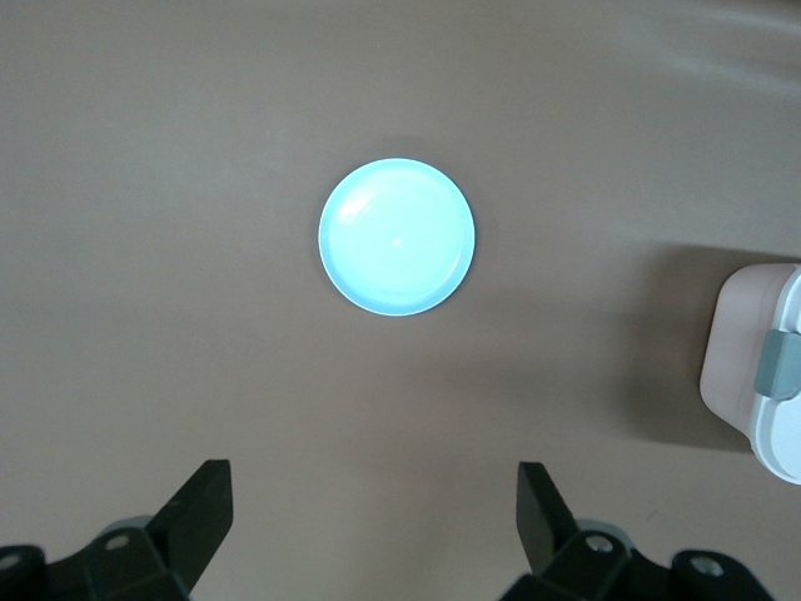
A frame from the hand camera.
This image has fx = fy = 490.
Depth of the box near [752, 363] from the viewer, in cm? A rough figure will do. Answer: about 51 cm
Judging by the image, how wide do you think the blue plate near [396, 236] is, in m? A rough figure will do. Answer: about 0.19 m
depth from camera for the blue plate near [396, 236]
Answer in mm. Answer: about 590 mm
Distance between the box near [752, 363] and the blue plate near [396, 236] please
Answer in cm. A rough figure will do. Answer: about 41 cm
